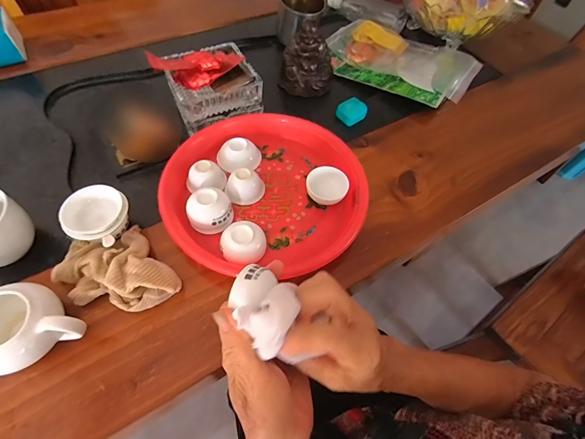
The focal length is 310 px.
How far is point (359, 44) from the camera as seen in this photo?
0.603 metres

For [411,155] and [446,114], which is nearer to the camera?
[411,155]

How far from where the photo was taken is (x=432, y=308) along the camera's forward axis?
3.723ft

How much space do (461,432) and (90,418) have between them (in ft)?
1.079

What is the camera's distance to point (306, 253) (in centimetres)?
36.0

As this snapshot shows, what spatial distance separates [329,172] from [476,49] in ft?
1.639

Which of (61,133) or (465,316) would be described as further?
(465,316)

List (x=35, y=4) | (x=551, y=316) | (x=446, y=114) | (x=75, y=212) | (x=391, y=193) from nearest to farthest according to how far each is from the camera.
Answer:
1. (x=75, y=212)
2. (x=391, y=193)
3. (x=446, y=114)
4. (x=551, y=316)
5. (x=35, y=4)

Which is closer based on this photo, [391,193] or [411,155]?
[391,193]

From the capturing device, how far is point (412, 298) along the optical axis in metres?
1.140

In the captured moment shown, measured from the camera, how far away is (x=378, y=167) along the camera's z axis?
1.461 ft

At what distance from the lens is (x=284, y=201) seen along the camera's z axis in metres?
0.409

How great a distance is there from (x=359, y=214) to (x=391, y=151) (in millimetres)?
153

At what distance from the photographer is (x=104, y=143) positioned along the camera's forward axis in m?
0.456

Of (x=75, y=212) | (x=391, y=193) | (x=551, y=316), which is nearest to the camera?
(x=75, y=212)

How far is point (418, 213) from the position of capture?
1.360 ft

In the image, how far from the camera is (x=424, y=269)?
121.7cm

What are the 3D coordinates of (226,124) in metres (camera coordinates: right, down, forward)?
(-0.094, -0.136, 0.440)

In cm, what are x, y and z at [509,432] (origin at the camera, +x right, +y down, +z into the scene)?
(16.7, 16.4, 23.7)

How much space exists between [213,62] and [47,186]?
0.281 metres

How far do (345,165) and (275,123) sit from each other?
12.3cm

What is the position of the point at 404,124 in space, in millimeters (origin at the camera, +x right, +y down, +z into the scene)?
(186, -157, 510)

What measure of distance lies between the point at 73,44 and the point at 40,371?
0.568 m
